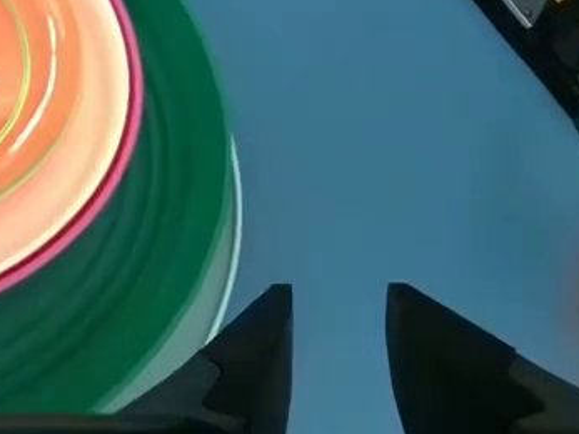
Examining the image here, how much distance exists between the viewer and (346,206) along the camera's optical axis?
0.994 ft

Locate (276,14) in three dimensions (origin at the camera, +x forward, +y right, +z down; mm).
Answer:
(319, -8, -121)

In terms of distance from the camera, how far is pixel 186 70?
0.232 metres

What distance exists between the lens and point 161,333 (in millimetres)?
190

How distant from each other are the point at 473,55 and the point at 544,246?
155 millimetres

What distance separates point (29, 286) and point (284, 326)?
0.138 meters

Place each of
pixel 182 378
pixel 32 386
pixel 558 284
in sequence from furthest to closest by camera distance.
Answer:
1. pixel 558 284
2. pixel 32 386
3. pixel 182 378

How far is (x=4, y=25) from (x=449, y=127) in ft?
0.912

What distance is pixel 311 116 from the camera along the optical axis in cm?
30.9

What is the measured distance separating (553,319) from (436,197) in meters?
0.124

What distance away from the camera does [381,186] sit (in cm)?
32.2

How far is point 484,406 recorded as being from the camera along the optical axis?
6.4cm

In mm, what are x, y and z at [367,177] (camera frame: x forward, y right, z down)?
(318, 46, -23)

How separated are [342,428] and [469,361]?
0.671ft

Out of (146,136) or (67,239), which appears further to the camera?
(146,136)

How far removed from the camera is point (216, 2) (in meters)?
0.298

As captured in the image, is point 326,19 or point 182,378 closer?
point 182,378

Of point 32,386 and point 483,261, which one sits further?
point 483,261

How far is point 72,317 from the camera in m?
0.193

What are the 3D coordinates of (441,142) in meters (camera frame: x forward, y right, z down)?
(0.364, 0.102, -0.050)

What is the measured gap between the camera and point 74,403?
17.4 cm

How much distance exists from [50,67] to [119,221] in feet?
0.213

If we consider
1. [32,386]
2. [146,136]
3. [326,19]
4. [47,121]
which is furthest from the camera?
[326,19]
